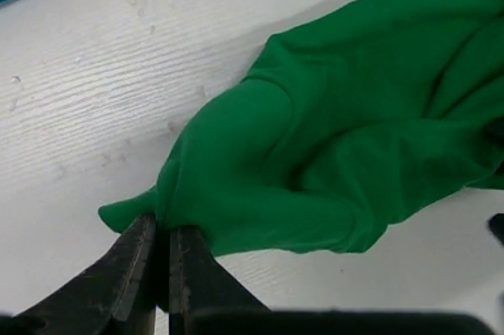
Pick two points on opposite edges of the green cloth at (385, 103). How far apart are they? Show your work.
True size ≈ 13.0 cm
Edge pixels: (339, 11), (434, 200)
Apparent size = sqrt((434 - 339)^2 + (200 - 11)^2) = 212 px
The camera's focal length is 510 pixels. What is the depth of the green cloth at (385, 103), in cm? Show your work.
Distance from the camera = focal length * true size / apparent size = 510 * 13.0 / 212 = 31.3 cm
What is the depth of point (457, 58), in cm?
32.3
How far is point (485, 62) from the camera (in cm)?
31.9
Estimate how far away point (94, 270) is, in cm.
10.1
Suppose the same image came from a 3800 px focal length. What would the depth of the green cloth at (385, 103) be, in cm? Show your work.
Distance from the camera = focal length * true size / apparent size = 3800 * 13.0 / 212 = 233.0 cm
